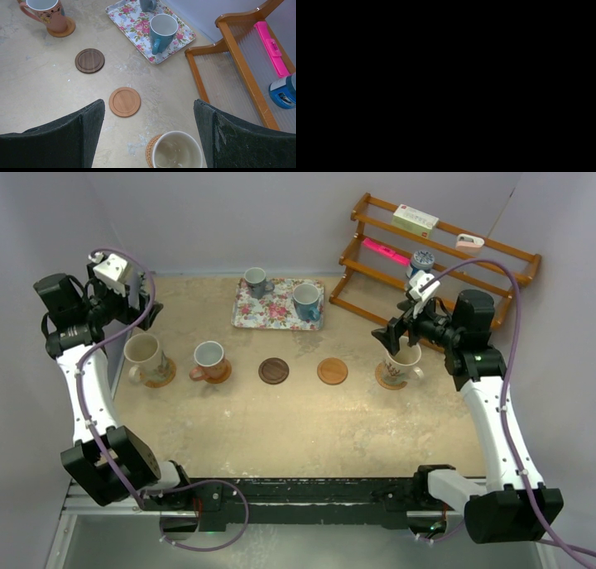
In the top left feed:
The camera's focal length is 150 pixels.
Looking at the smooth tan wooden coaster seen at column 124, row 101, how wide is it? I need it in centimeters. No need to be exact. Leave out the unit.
9
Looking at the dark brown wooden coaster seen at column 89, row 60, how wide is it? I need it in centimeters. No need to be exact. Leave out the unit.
9
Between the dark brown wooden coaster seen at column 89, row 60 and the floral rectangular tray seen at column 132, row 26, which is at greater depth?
floral rectangular tray
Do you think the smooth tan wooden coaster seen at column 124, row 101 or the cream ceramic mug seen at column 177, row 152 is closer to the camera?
cream ceramic mug
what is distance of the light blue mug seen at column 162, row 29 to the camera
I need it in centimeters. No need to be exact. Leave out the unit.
48
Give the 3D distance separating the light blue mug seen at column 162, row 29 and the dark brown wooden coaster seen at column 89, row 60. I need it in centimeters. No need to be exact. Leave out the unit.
25
